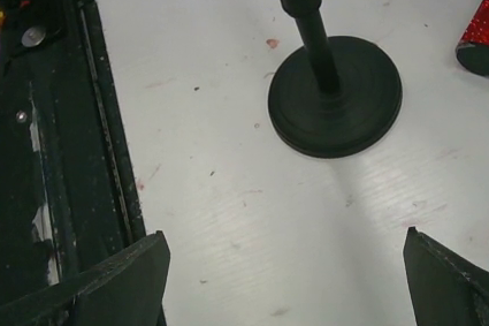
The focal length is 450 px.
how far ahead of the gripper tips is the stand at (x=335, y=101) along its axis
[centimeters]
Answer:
about 20.0 cm
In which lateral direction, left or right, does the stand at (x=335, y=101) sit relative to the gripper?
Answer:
right
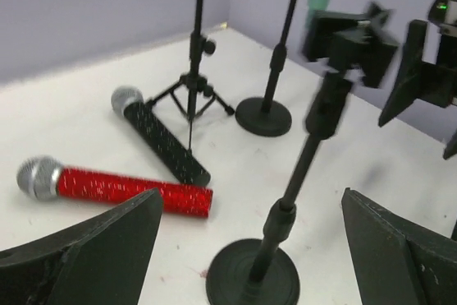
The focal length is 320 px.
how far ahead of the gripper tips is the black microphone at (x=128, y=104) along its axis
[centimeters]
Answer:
about 30.8 cm
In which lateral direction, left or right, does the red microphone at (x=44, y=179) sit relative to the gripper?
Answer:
left
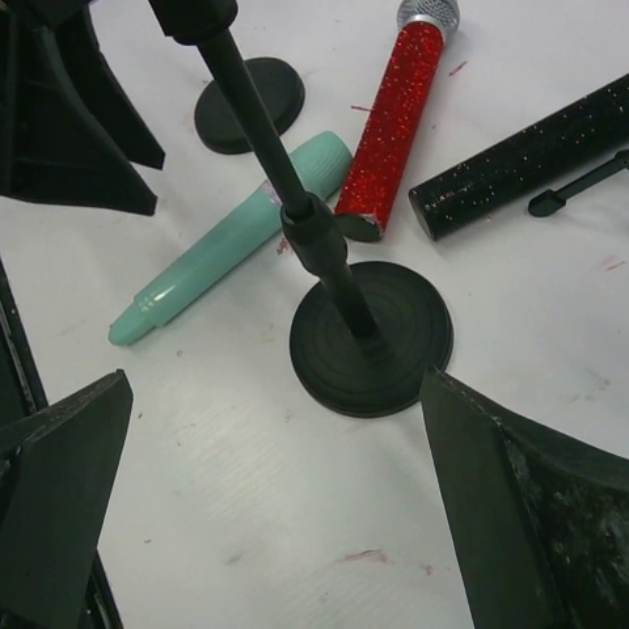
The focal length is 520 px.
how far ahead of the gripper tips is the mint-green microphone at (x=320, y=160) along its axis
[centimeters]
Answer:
about 25.4 cm
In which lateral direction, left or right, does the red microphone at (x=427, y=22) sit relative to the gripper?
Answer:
right
